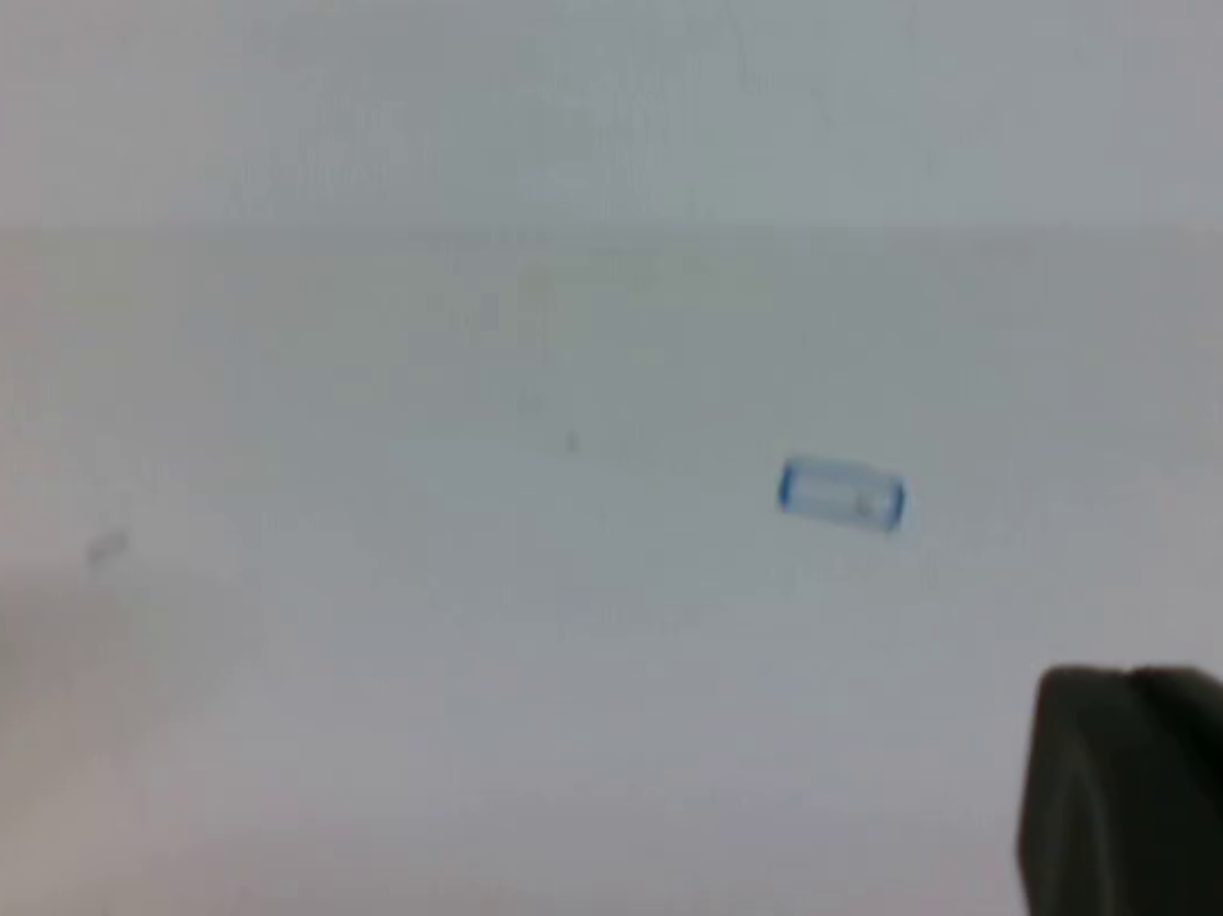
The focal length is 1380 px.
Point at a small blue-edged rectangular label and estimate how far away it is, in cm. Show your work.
Pixel: (841, 498)
Edge pixels: (778, 481), (905, 503)
Apparent size = √((905 − 778)² + (503 − 481)²) = 129 px
Real size ≈ 4.1 cm
Depth = focal length × real size ÷ apparent size = 1380 × 4.1 ÷ 129 = 43.9 cm
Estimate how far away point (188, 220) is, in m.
0.574
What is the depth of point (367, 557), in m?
0.424
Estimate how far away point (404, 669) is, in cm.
38.4
